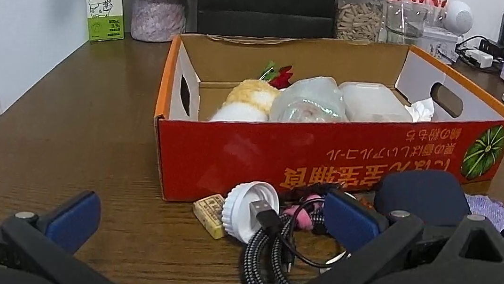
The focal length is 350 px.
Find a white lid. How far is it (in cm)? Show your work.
Location: (243, 207)
Edges: (225, 231), (270, 184)
Span in the image = sqrt((270 - 225)^2 + (231 - 184)^2) = 65 px
Real span: about 4.3 cm
Distance = focal length * real span / span in the image = 350 * 4.3 / 65 = 23.2 cm
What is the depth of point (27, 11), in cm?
74.5
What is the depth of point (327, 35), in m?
0.63
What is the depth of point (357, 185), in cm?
25.3
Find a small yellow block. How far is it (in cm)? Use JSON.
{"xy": [211, 215], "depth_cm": 22.9}
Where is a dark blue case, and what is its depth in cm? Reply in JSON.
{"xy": [420, 199], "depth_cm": 20.6}
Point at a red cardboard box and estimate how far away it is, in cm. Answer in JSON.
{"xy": [314, 164], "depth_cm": 23.9}
